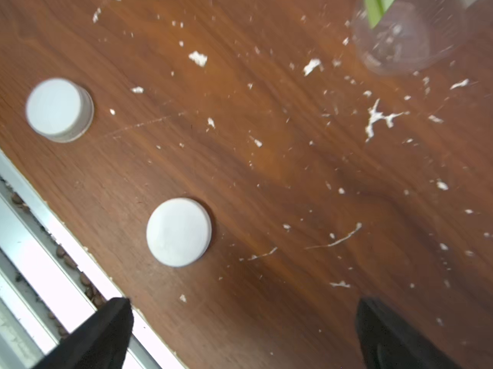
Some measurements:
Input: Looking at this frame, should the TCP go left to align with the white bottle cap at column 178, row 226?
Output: Yes.
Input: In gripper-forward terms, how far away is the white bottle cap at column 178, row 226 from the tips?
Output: 7.2 centimeters.
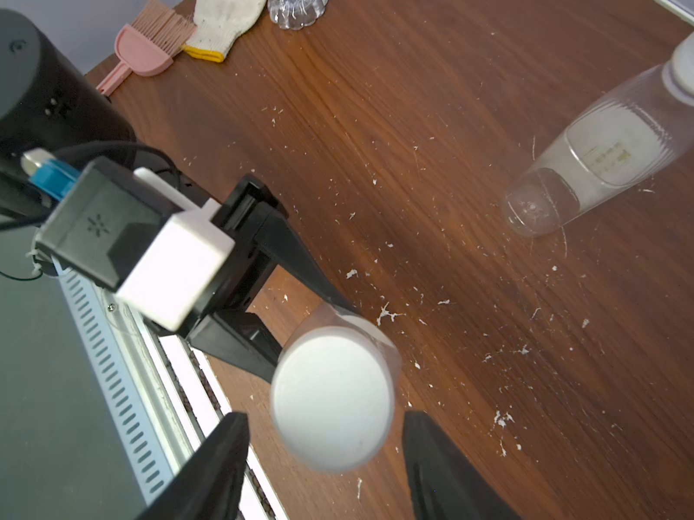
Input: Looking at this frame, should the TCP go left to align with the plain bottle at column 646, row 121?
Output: No.
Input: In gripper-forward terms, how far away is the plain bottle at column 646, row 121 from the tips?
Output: 13.6 centimeters.
